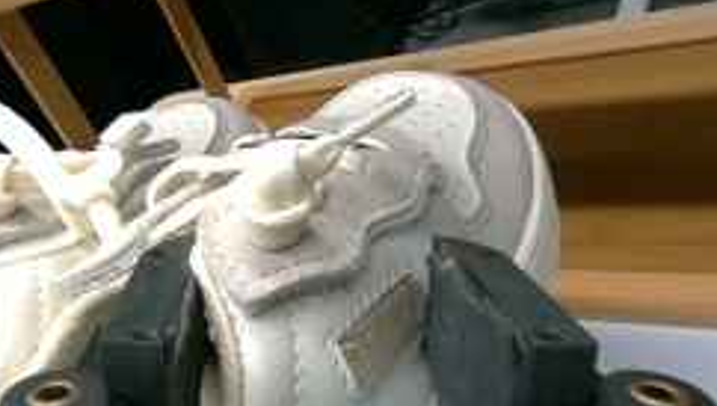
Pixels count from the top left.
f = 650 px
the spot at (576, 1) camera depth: 1950 mm
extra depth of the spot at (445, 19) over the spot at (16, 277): 2037 mm
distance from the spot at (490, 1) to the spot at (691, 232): 1968 mm
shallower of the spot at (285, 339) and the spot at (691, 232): the spot at (285, 339)
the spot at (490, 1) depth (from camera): 2138 mm
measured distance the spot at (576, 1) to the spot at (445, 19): 386 mm
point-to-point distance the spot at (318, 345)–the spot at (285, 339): 5 mm
